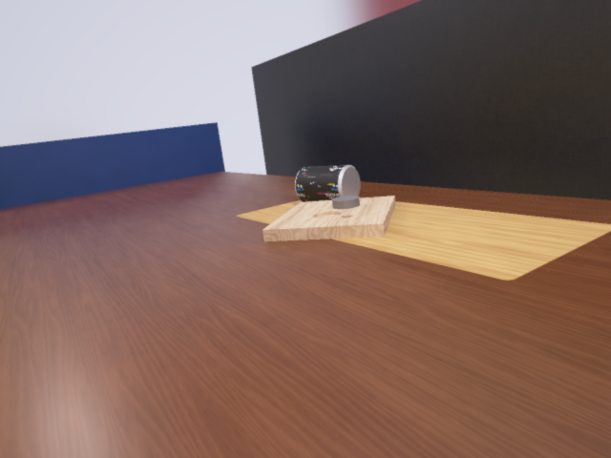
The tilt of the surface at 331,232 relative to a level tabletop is 90°.
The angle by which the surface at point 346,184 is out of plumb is 0°.
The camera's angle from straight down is 77°.
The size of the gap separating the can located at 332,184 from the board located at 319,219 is 14 mm.
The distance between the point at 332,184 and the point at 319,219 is 173 mm.
